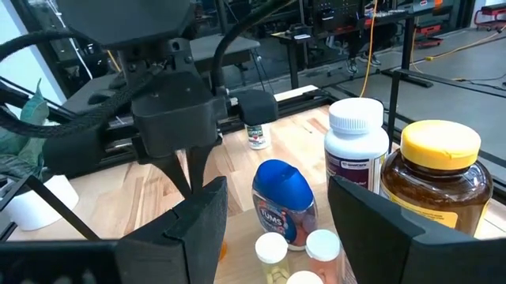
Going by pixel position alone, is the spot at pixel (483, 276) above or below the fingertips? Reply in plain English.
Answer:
The spot at pixel (483, 276) appears below the fingertips in the image.
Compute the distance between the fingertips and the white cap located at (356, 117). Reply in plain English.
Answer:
Around 155 mm, I'd say.
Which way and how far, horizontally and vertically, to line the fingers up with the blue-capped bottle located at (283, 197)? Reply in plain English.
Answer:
Go 12 mm to the right and 72 mm down.
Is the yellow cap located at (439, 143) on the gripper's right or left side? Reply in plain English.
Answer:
Right, judging by the image.
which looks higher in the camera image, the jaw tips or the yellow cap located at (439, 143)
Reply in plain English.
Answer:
In the camera image, the yellow cap located at (439, 143) appears higher than the jaw tips.
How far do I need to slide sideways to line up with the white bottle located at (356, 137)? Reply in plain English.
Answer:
It comes to 82 mm to the right.
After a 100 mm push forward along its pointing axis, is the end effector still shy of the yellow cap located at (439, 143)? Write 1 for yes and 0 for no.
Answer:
0
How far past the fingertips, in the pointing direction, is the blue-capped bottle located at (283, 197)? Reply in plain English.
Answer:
104 mm or so.
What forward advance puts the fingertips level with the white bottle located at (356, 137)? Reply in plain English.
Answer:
Looks like 133 mm.
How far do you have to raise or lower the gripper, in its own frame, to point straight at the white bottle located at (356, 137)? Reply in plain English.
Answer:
For the arm to point straight at the white bottle located at (356, 137), its up/down shift in the gripper frame is 25 mm down.
